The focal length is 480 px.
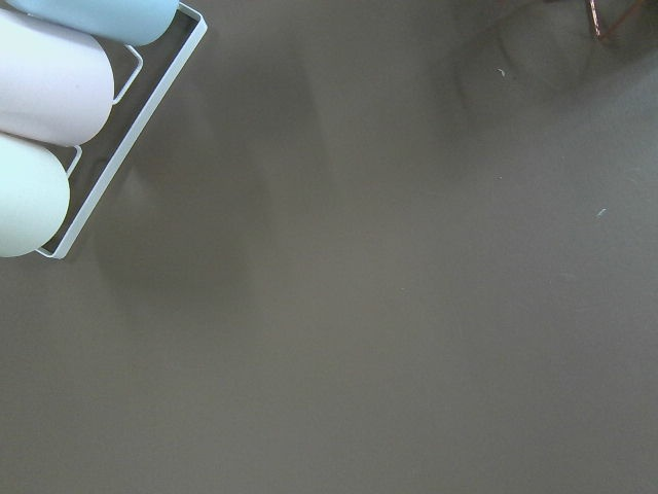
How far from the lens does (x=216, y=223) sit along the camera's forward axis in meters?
0.374

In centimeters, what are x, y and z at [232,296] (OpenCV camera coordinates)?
(-7.4, 3.6, 36.7)

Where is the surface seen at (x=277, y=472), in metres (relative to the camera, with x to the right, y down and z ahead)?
(-0.039, 0.164, 0.352)

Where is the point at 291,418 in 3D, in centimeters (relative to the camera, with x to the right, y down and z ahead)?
(-2.8, 12.6, 35.7)

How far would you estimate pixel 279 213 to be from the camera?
1.226 ft

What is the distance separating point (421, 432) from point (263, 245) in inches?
7.23

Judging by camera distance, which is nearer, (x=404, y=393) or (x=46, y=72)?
(x=46, y=72)

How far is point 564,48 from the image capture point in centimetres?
38.5

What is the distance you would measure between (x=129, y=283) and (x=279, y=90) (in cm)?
19.3

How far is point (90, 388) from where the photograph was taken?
36.1 centimetres

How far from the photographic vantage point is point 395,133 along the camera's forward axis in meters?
0.379

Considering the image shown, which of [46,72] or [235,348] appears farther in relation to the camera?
[235,348]

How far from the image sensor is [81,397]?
14.19 inches

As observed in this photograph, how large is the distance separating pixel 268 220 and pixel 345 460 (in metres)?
0.189

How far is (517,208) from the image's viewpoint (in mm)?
371

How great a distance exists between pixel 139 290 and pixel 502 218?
0.286 meters

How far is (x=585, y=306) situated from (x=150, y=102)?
0.374 metres

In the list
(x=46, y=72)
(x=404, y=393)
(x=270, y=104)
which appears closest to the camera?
(x=46, y=72)

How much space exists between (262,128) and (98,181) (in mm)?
133

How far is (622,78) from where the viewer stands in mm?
381

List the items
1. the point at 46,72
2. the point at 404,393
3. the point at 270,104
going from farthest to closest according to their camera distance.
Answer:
the point at 270,104 → the point at 404,393 → the point at 46,72

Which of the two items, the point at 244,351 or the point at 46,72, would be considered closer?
the point at 46,72

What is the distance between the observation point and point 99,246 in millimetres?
373
